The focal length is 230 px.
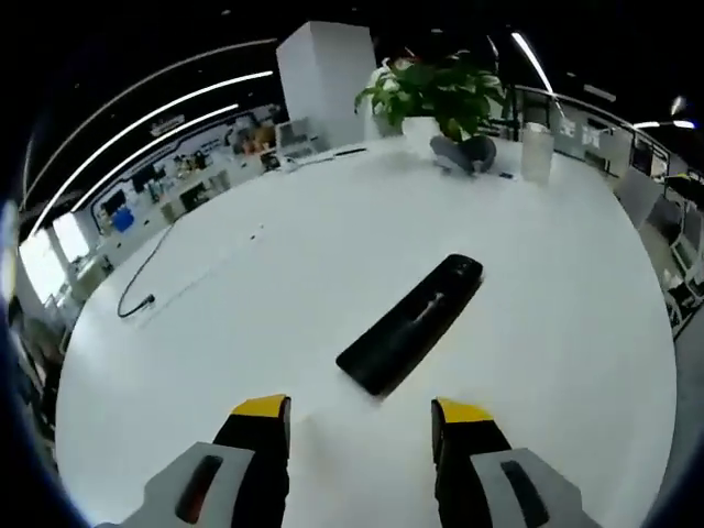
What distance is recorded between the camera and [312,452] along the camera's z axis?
0.368 ft

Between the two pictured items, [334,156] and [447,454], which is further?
[334,156]

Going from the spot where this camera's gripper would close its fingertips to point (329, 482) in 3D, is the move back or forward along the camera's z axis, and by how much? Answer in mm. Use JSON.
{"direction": "back", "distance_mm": 27}

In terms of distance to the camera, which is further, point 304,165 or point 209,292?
point 304,165

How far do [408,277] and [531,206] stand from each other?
289 millimetres

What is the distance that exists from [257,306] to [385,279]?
0.425ft

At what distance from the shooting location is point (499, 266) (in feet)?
0.691

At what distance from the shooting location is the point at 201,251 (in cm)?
34.2

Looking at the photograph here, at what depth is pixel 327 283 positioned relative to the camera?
22.8 cm

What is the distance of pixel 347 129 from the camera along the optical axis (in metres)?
2.215

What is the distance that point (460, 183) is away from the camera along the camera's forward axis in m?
0.399

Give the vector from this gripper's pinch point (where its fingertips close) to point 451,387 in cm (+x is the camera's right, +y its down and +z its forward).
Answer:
(6.0, 1.8, 0.9)

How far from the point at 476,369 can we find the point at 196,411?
22.0 cm

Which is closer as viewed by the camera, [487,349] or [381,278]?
[487,349]

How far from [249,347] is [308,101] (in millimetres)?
3074

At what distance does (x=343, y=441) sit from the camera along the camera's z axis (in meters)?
0.117

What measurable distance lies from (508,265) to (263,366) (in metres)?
0.250

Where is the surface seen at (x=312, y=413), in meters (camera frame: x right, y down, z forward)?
(-0.033, 0.085, 0.134)

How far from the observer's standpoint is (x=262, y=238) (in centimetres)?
32.9

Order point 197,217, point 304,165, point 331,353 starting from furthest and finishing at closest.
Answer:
point 304,165 → point 197,217 → point 331,353

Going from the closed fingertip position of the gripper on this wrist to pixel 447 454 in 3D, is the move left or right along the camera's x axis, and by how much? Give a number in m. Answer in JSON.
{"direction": "right", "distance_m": 0.033}

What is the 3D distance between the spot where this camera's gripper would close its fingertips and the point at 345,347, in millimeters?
48

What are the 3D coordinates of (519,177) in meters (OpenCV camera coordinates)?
(0.371, -0.251, 0.421)

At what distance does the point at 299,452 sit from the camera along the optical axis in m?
0.112

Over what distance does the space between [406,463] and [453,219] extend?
0.932ft

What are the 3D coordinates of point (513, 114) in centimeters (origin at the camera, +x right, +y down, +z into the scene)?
(105.7, -119.0, 106.4)

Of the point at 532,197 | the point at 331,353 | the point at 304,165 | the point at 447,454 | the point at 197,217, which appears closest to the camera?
the point at 447,454
